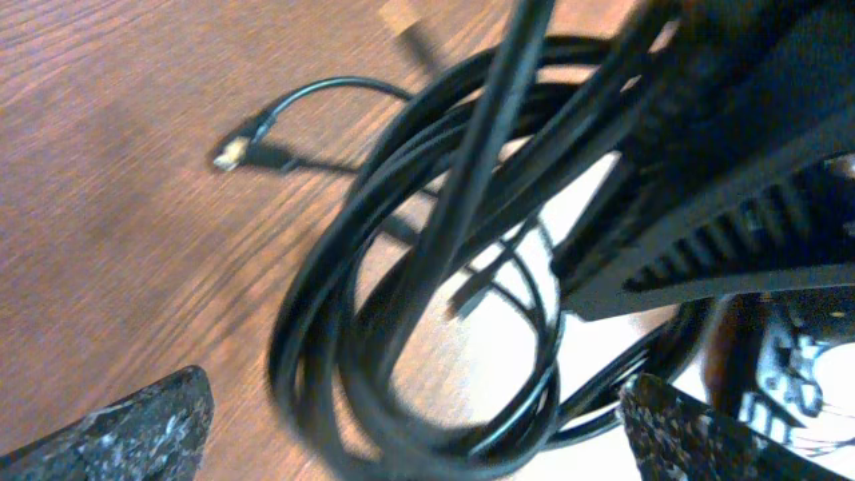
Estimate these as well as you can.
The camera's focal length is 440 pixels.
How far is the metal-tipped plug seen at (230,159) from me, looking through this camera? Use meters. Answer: 0.254 metres.
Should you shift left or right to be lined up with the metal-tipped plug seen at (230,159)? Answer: Left.
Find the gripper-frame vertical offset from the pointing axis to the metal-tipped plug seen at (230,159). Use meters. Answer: 0.003 metres up.
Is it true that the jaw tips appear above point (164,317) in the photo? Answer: No.
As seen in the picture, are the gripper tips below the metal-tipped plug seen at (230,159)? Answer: Yes.
